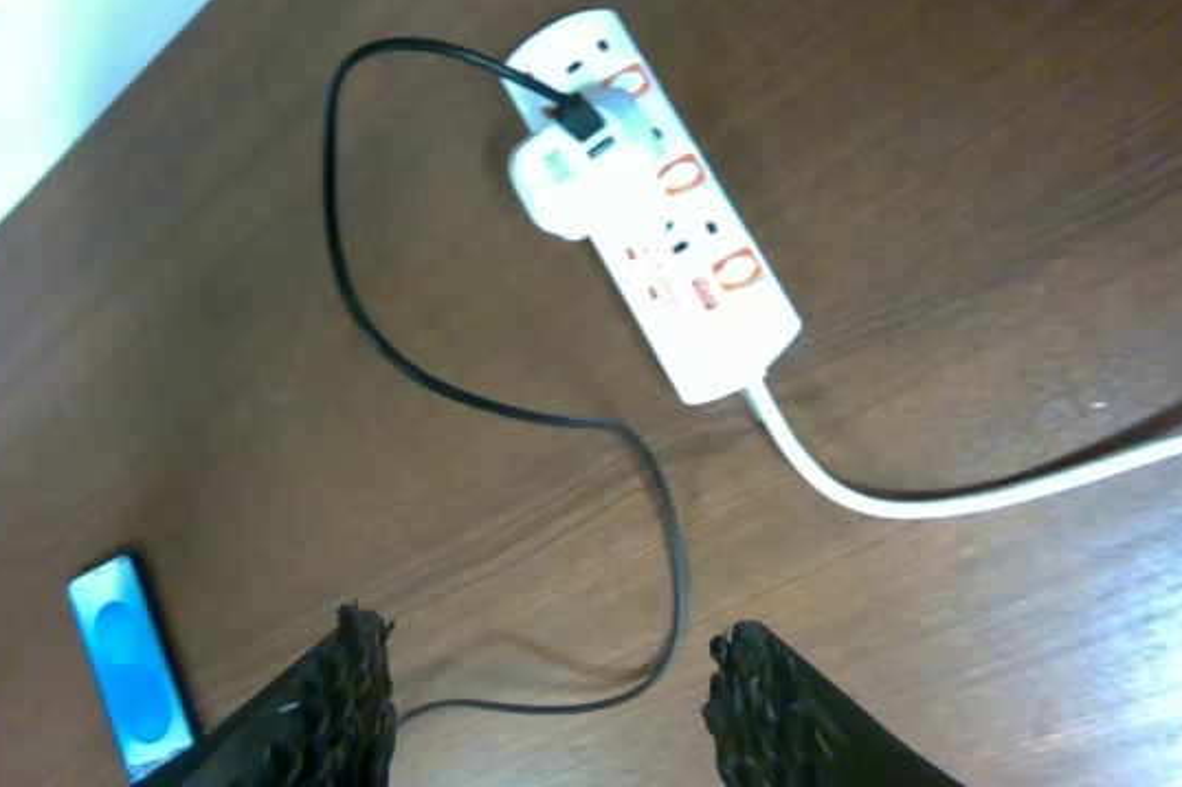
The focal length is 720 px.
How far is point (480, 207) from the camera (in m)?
0.410
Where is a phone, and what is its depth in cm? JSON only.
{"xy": [146, 708], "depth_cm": 49.4}
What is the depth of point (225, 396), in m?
0.476
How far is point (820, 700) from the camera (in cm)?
6.9
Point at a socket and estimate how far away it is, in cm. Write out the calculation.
Pixel: (688, 267)
Edge pixels: (589, 239), (711, 169)
Span in the image = √((711 − 589)² + (239 − 169)²) = 141 px
Physical span ≈ 6.8 cm
Depth = focal length × physical span / span in the image = 720 × 6.8 / 141 = 34.7 cm
